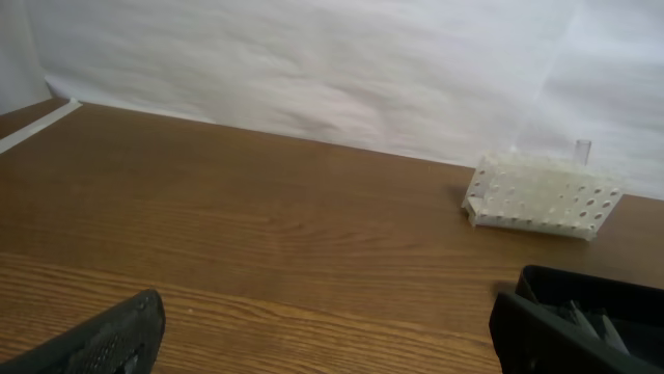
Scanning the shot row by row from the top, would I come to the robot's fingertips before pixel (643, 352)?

yes

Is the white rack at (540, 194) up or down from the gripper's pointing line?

down

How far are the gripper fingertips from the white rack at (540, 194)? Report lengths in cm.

roughly 44.6 centimetres

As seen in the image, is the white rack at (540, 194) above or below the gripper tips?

above

